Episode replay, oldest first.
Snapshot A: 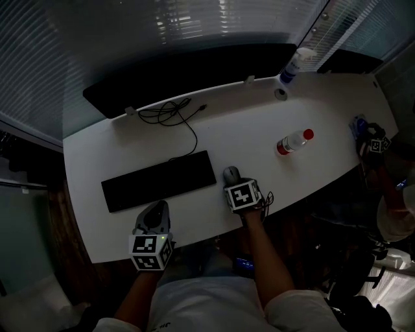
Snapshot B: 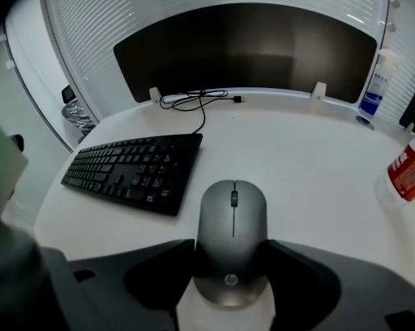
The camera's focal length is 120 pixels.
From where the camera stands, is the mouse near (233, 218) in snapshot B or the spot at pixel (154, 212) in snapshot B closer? Between the mouse near (233, 218) in snapshot B and the spot at pixel (154, 212) in snapshot B, the one more in the foreground is the mouse near (233, 218) in snapshot B.
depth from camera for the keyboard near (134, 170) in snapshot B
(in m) The depth of the keyboard near (134, 170) in snapshot B is 0.182 m.
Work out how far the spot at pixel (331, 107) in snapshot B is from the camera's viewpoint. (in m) The range from the camera to the spot at pixel (331, 107) in snapshot B is 0.251 m.
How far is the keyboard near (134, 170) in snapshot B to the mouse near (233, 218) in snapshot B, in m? Measured in 3D, the distance from the keyboard near (134, 170) in snapshot B to the mouse near (233, 218) in snapshot B is 0.165 m.
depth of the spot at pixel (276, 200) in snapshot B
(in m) From where the picture was taken, the spot at pixel (276, 200) in snapshot B is about 0.122 m away.
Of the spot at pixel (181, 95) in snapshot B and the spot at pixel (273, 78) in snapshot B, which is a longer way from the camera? Out of the spot at pixel (181, 95) in snapshot B and the spot at pixel (273, 78) in snapshot B, the one further from the camera is the spot at pixel (181, 95) in snapshot B.
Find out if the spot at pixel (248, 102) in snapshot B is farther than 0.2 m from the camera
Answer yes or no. yes
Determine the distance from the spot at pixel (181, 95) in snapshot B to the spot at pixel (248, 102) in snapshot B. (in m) The Euclidean distance from the spot at pixel (181, 95) in snapshot B to the spot at pixel (248, 102) in snapshot B measures 0.236 m.
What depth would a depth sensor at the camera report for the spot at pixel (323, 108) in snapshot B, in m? The spot at pixel (323, 108) in snapshot B is at a depth of 0.245 m.
